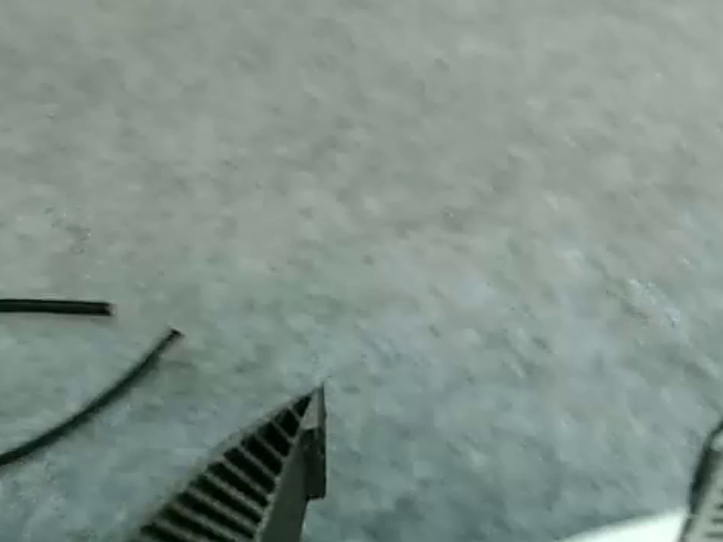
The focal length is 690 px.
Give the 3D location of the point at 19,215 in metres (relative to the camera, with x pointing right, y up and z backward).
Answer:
(-0.142, 0.023, -0.290)

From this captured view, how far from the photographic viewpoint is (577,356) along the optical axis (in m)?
0.221

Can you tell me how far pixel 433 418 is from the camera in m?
0.211

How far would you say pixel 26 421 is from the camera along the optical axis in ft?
0.734

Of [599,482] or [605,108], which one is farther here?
[605,108]

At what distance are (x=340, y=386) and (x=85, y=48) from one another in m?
0.255

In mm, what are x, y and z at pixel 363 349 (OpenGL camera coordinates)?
(1, -26, -230)

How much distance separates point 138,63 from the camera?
35.7 cm

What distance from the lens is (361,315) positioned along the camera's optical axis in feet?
0.785

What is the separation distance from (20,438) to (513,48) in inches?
10.58

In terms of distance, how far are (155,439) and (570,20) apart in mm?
277

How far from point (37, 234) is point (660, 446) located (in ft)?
0.791

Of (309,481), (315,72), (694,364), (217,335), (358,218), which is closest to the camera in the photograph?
(309,481)

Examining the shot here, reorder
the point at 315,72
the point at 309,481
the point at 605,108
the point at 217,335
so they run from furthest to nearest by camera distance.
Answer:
1. the point at 315,72
2. the point at 605,108
3. the point at 217,335
4. the point at 309,481

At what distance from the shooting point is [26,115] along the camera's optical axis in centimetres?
33.6

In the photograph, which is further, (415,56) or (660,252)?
(415,56)

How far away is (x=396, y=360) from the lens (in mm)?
226

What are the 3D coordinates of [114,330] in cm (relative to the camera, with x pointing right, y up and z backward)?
(-8.7, -2.1, -24.5)

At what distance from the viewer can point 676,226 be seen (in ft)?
0.830

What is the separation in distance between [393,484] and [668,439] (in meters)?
0.081

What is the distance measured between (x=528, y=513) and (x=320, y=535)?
2.30 inches

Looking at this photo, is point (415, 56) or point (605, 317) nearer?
point (605, 317)

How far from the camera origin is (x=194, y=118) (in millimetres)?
322
